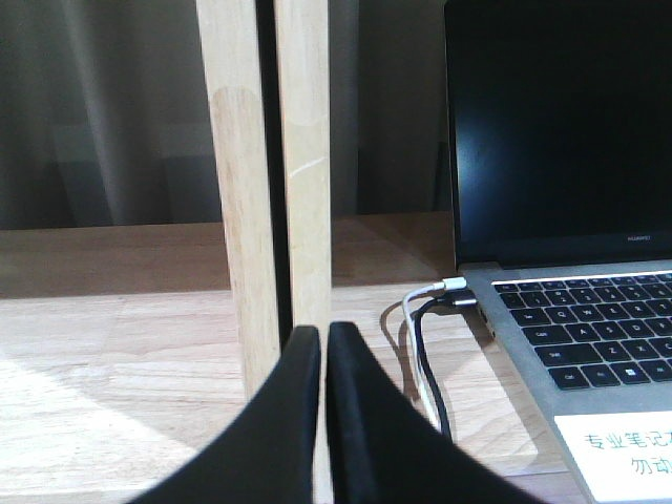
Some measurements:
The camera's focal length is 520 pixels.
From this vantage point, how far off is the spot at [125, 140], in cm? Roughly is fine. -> It's about 59 centimetres away.
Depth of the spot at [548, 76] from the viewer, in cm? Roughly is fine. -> Maybe 41 centimetres.
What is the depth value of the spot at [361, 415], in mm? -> The camera is 78 millimetres from the spot at [361, 415].
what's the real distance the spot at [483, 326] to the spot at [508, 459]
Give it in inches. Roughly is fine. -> Just about 4 inches.
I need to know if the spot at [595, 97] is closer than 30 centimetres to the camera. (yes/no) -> No
